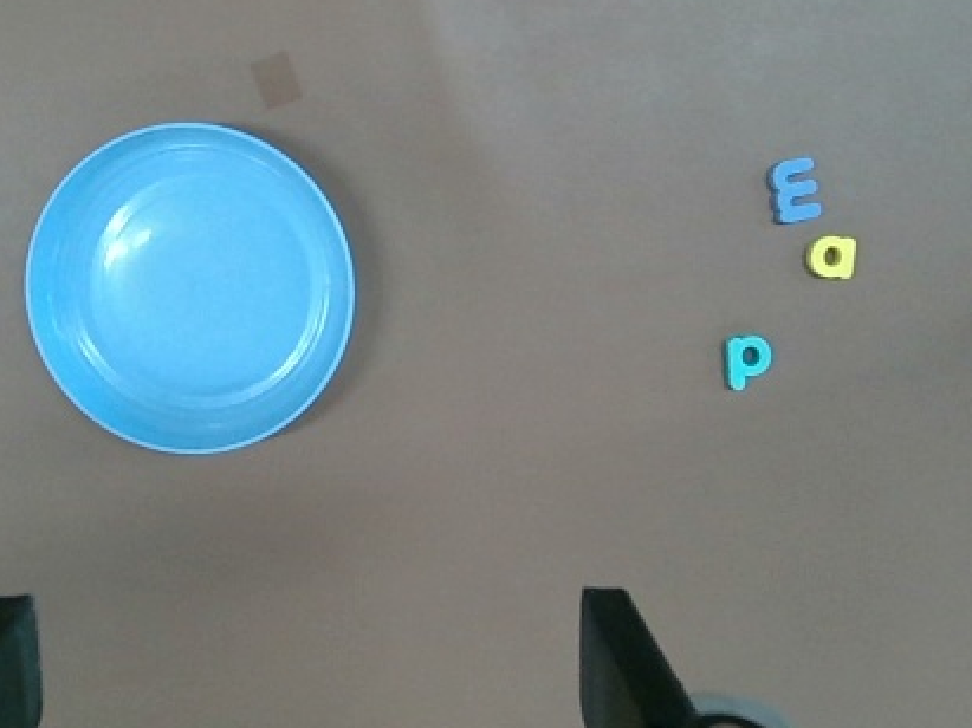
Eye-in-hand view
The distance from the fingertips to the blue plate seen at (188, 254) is 41.6 centimeters.
